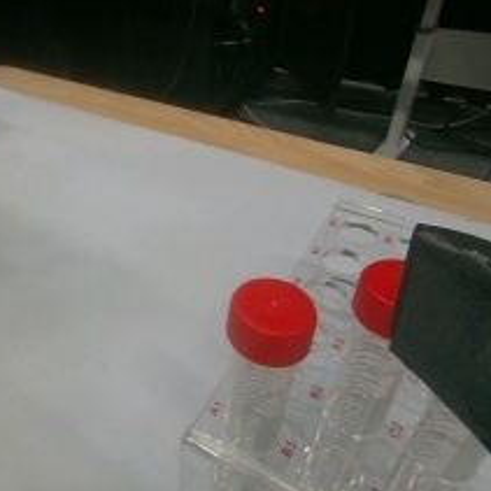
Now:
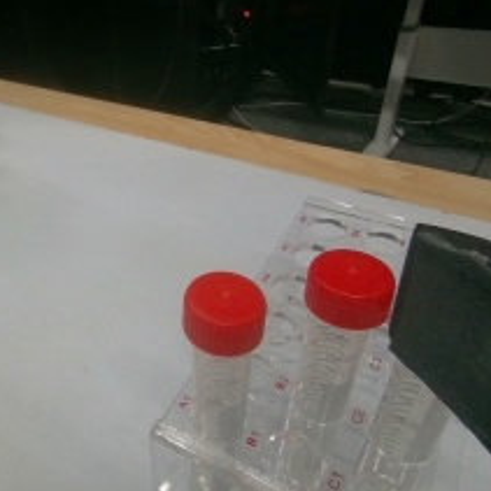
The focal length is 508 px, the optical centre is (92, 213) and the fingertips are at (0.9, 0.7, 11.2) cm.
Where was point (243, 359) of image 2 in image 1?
[287, 369]
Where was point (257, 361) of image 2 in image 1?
[288, 368]
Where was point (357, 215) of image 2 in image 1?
[386, 220]
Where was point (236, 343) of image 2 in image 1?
[285, 353]
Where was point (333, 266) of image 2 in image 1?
[384, 276]
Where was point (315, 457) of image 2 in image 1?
[348, 469]
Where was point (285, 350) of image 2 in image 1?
[316, 357]
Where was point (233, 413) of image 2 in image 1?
[271, 423]
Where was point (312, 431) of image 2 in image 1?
[348, 444]
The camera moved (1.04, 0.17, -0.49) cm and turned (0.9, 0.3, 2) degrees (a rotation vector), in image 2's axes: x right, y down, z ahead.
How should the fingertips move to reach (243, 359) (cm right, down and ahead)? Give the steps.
Same point in image 1: (287, 369)
Lens distortion: small
Without the rotation = (287, 369) rotated by (-0.9, -0.3, -2) degrees = (290, 371)
Disparity in x = 290 - 243 = 47 px
Pixels from centre = 290 - 92 = 198 px
Depth = (focal length · move right - pixels from centre · move ahead) / disparity = (508 · 1.04 - 198 · (-0.49)) / 47 = (528.32 - (-97.02)) / 47 = 625.34 / 47 = 13.3 cm
Right of the camera = (x - centre x) · depth / focal length = (243 - 92) · 13.3 / 508 = 4.0 cm
Down from the camera = (y - centre y) · depth / focal length = (359 - 213) · 13.3 / 508 = 3.8 cm
Offset = (right, down, depth) - fingertips = (4.0, 3.8, 13.3) - (0.9, 0.7, 11.2) = (3.1, 3.1, 2.1) cm
Is that point where the fingertips would close? no
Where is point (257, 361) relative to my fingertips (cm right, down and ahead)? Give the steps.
Same point in image 1: (288, 368)
Lens distortion: small
Without the rotation = (288, 368) rotated by (-0.9, -0.3, -2) degrees = (291, 370)
Disparity in x = 291 - 257 = 34 px
Pixels from centre = 291 - 92 = 199 px
Depth = (focal length · move right - pixels from centre · move ahead) / disparity = (508 · 1.04 - 199 · (-0.49)) / 34 = (528.32 - (-97.51)) / 34 = 625.83 / 34 = 18.4 cm
Right of the camera = (x - centre x) · depth / focal length = (257 - 92) · 18.4 / 508 = 6.0 cm
Down from the camera = (y - centre y) · depth / focal length = (361 - 213) · 18.4 / 508 = 5.4 cm
Offset = (right, down, depth) - fingertips = (6.0, 5.4, 18.4) - (0.9, 0.7, 11.2) = (5.1, 4.7, 7.2) cm
Is that point where the fingertips would close? no
